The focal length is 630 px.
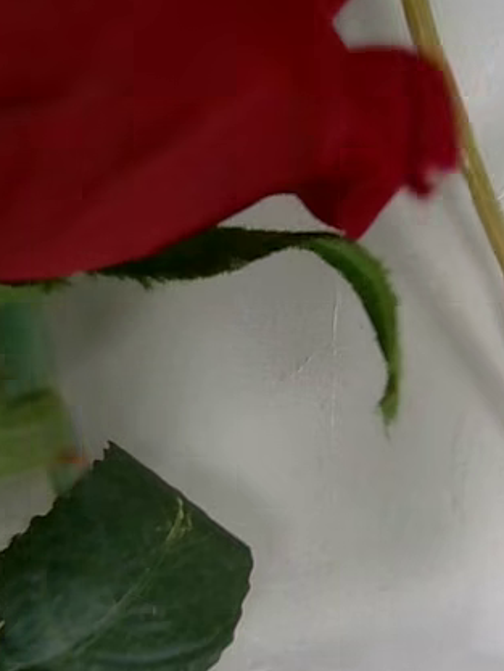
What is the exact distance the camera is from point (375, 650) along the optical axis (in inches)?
4.24

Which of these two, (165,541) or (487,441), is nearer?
(165,541)

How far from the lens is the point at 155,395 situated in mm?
89

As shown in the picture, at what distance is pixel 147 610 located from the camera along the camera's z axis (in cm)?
7.4

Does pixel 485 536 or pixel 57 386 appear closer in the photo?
pixel 57 386

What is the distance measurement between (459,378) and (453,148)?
0.033 meters

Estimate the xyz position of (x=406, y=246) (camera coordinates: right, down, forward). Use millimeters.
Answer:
(22, -12, 92)

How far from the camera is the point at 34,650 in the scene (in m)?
0.072

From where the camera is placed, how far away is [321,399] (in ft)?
0.310

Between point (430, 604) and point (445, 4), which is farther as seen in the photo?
point (430, 604)

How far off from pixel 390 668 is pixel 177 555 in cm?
5.8

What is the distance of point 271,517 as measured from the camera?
0.097 m

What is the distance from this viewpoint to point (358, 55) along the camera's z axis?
0.275 ft

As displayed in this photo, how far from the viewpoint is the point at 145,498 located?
0.077 meters

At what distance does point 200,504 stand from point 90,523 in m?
0.024

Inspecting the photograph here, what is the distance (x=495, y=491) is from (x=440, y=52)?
6.7 centimetres

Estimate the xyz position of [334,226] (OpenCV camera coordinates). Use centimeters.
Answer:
(1.1, -1.5, 8.9)

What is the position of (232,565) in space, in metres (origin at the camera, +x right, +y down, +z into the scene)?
(-0.003, 0.031, 0.081)

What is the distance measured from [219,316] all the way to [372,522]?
43mm

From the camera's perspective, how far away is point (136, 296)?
0.280 feet
